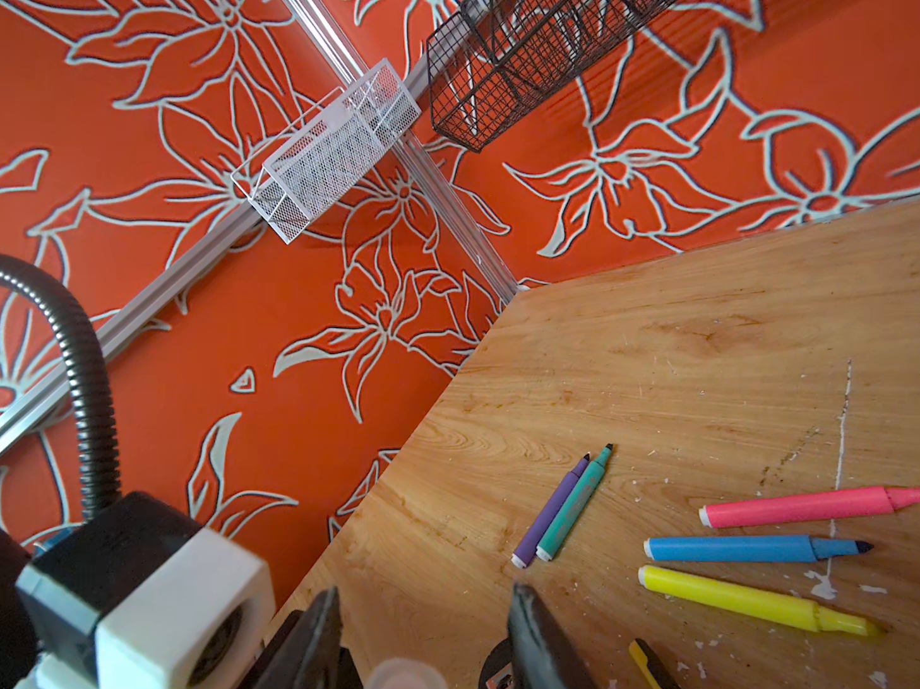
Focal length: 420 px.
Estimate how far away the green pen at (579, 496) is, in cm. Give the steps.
Actual size ~ 12.5 cm
Edge pixels: (541, 558), (611, 444)
Size in pixels = sqrt((611 - 541)**2 + (558 - 444)**2) = 134 px
Depth = focal length * actual size / size in pixels = 420 * 12.5 / 134 = 39.2 cm
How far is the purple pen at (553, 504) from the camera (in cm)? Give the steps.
Actual size ~ 11.9 cm
Edge pixels: (516, 566), (582, 457)
Size in pixels = sqrt((582 - 516)**2 + (566 - 457)**2) = 127 px
Depth = focal length * actual size / size in pixels = 420 * 11.9 / 127 = 39.4 cm
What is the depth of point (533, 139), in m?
0.632
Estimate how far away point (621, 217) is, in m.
0.626
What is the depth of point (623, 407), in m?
0.450
